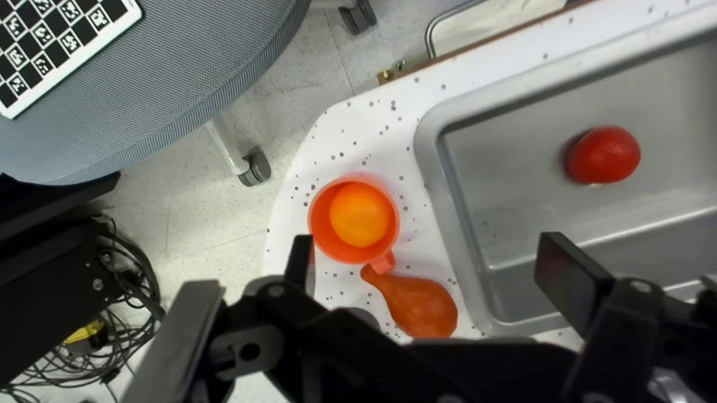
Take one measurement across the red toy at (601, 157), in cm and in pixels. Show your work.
True size ≈ 4.2 cm
Edges: (601, 125), (601, 183)
Size in the image = 183 − 125 = 58 px
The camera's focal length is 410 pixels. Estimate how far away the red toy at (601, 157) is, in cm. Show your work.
Depth = focal length × true size ÷ size in the image = 410 × 4.2 ÷ 58 = 29.7 cm
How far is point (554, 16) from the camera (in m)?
0.245
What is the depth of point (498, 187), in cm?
32.9
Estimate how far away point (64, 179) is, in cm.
44.9
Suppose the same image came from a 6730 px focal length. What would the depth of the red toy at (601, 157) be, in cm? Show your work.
Depth = focal length × true size ÷ size in the image = 6730 × 4.2 ÷ 58 = 487.3 cm
